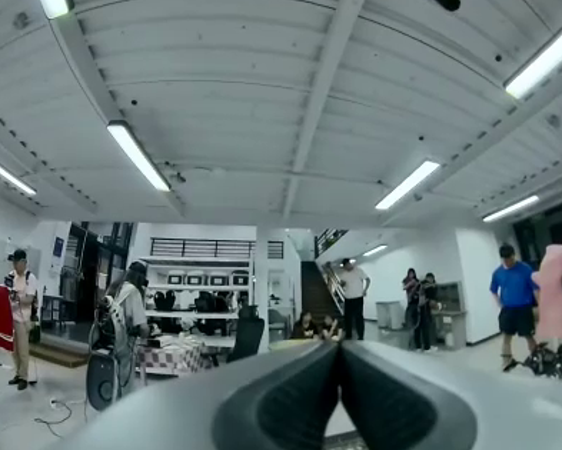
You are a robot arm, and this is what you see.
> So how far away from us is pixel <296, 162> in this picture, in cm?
I'd estimate 237.5 centimetres.
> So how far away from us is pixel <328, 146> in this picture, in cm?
I'd estimate 235.5 centimetres.
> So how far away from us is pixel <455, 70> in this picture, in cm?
I'd estimate 118.9 centimetres.
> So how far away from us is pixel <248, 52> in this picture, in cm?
I'd estimate 140.2 centimetres.
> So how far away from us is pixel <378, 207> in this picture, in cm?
I'd estimate 281.2 centimetres.
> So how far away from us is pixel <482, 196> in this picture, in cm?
I'd estimate 299.6 centimetres.
